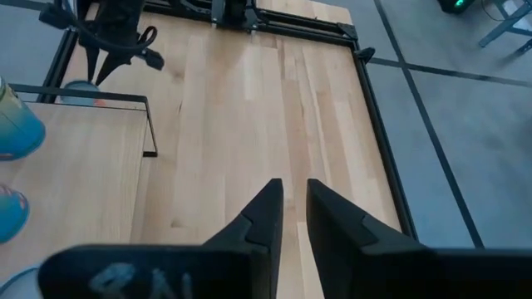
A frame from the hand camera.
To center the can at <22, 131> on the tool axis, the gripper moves 0.288 m to the left and 0.033 m down.
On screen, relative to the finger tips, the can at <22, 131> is higher.
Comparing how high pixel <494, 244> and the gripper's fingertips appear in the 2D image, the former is lower.
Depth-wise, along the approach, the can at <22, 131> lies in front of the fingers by 0.194 m.
